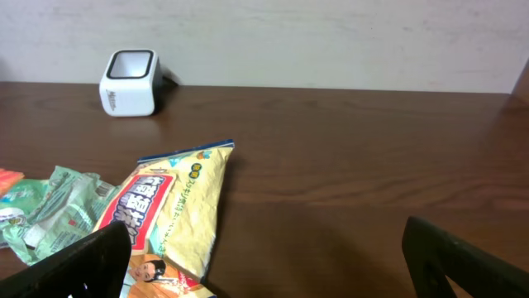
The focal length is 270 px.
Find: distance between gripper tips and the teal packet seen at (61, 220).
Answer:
23.2 centimetres
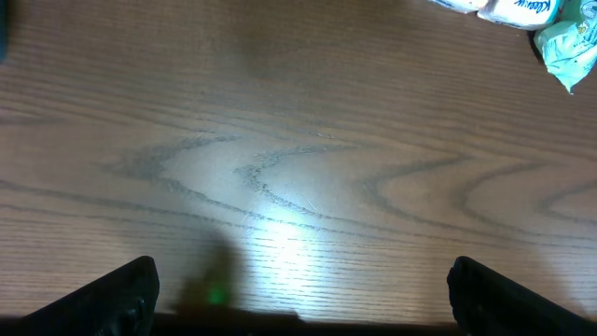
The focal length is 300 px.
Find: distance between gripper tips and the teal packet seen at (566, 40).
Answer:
29.9 centimetres
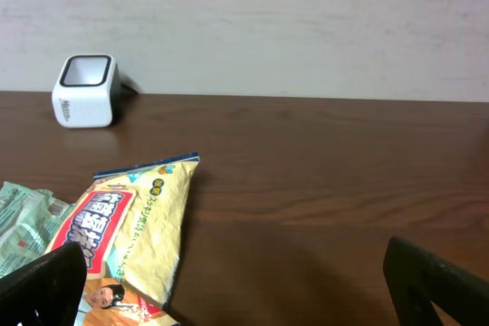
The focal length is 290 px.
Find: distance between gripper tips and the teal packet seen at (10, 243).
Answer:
23.1 centimetres
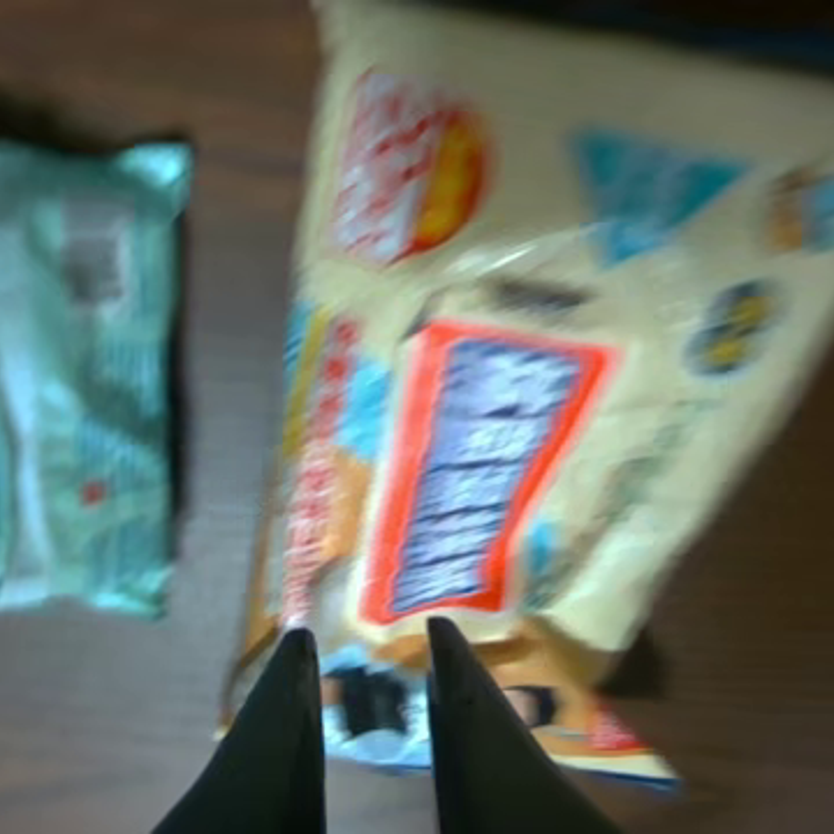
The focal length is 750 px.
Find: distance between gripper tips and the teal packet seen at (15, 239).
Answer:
12.0 centimetres
